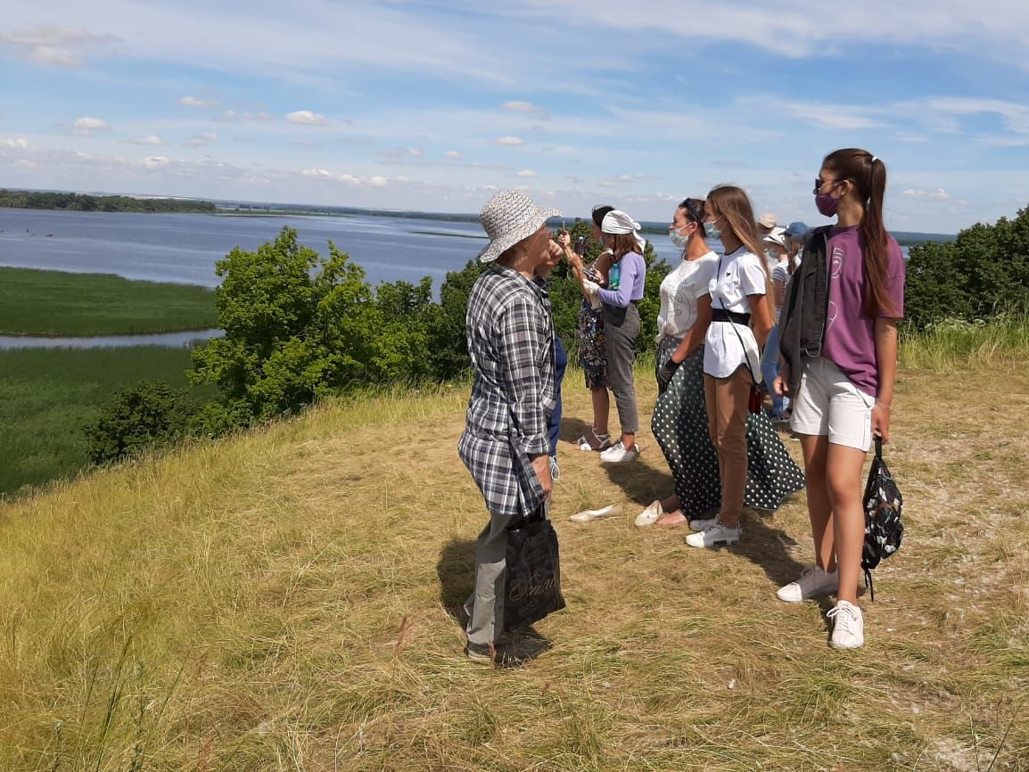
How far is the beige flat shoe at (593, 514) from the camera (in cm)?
516.4
